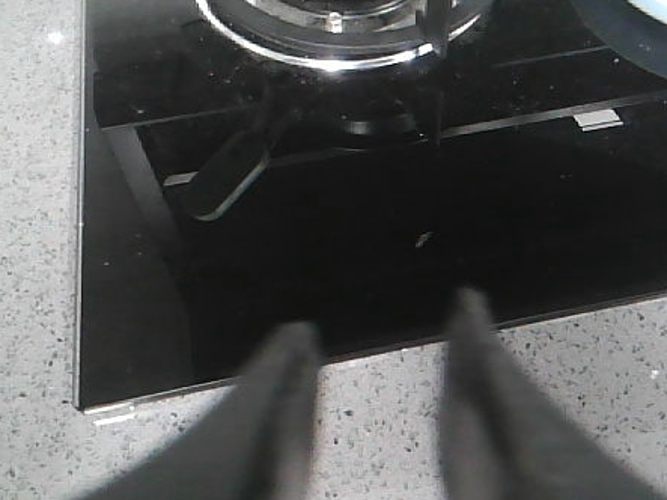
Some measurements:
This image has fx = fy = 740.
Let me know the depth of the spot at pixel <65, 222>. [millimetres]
343
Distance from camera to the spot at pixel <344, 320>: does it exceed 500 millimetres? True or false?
False.
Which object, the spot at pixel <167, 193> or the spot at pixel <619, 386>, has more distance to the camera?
spot at pixel <167, 193>
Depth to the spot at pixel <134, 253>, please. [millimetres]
328
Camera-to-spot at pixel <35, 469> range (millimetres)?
286
